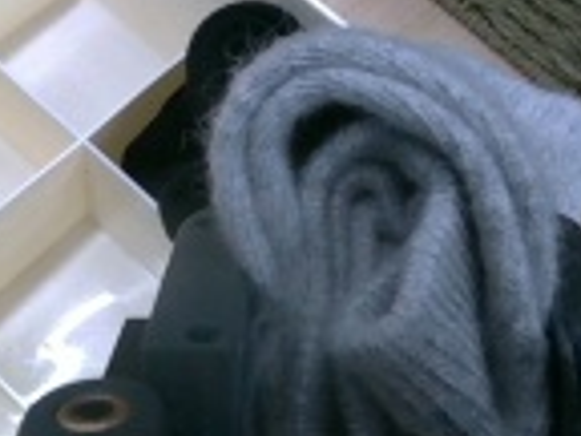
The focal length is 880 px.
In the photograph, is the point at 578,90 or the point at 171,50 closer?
the point at 171,50

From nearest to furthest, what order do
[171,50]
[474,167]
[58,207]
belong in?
[474,167] < [58,207] < [171,50]

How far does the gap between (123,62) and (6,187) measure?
57 mm

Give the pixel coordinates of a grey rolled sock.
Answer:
[405, 276]

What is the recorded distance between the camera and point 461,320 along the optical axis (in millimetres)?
81

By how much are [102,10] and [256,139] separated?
223 mm

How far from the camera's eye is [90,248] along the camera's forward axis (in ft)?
0.867

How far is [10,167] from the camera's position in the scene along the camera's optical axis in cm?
26.9

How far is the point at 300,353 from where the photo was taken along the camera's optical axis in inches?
3.48

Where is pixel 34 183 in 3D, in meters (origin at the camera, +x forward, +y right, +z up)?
(0.220, -0.064, 0.009)

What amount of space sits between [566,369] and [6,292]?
0.681 ft

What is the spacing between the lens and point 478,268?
0.274 ft

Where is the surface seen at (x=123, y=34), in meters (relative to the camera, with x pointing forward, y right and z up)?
(0.293, -0.056, 0.061)

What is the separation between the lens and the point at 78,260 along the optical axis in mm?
262

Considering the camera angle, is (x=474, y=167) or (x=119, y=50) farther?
(x=119, y=50)

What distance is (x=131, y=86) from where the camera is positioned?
286 mm

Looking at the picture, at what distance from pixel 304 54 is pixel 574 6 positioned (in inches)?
8.91

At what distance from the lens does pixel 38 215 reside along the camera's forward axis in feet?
0.776
